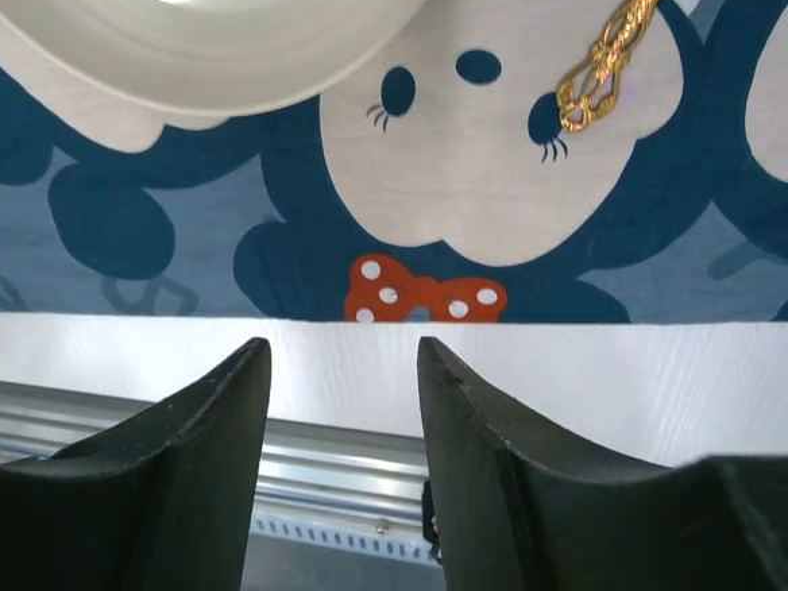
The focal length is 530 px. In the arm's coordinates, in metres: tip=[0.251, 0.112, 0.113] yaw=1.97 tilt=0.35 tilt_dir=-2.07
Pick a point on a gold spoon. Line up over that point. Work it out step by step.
Gold spoon: pixel (586, 104)
Where the gripper would land: (396, 192)
Gap right in the image: about 0.068 m
Gap up in the image: about 0.044 m
Image right, in the arm's axes = (cos(yaw), sin(yaw)) = (cos(1.97), sin(1.97)) = (-0.389, 0.921)
Image up, in the arm's axes = (-sin(yaw), cos(yaw)) = (-0.921, -0.389)
Move = gap right * image right + gap up * image up = 0.068 * (-0.389, 0.921) + 0.044 * (-0.921, -0.389) = (-0.067, 0.046) m
Goal = tip + move = (0.251, 0.112) + (-0.067, 0.046) = (0.184, 0.158) m
Length of the move = sqrt((-0.067)^2 + 0.046^2) = 0.081 m
Lined up already (within 0.02 m)? 0.081 >= 0.02, so no
